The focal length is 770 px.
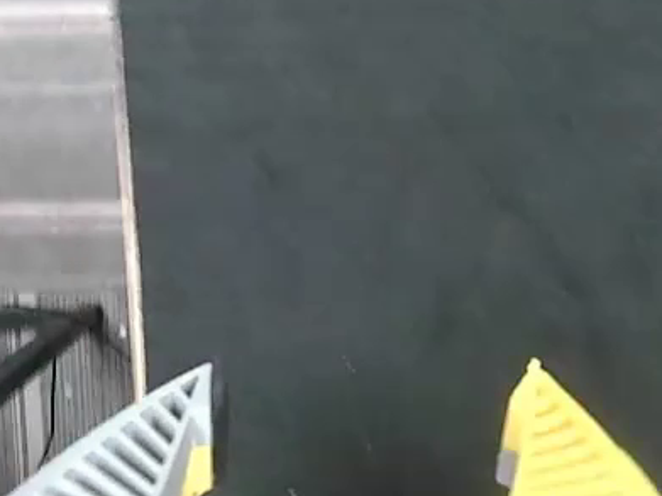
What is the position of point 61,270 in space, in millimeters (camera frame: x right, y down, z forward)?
(-364, 30, 1013)

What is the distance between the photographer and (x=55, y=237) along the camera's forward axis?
100.8 cm

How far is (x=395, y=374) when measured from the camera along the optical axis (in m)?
0.23

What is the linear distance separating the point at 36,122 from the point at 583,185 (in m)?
0.90

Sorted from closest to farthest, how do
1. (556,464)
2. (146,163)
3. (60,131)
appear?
(556,464) < (146,163) < (60,131)

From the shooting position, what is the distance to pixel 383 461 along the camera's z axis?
9.38 inches

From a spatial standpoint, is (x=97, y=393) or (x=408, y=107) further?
(x=97, y=393)

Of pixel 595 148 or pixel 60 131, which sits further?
pixel 60 131

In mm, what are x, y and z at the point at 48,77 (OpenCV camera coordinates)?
(-367, -223, 979)

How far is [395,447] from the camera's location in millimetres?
238

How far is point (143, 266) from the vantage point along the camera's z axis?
0.741ft

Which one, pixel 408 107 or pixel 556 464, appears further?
pixel 408 107

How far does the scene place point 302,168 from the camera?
22.5 cm

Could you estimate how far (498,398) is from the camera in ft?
0.78

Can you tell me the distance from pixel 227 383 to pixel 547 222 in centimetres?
10.6

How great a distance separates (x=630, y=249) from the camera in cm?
23.3

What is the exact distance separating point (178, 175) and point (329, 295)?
5.7 cm

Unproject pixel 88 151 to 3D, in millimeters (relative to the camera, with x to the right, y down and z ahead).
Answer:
(-319, -128, 995)

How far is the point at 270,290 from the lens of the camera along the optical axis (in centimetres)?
22.9

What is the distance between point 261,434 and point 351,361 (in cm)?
3.6

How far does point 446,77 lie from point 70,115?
0.86m

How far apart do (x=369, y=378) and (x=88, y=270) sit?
2.792ft

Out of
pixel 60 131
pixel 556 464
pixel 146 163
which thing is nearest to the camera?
pixel 556 464
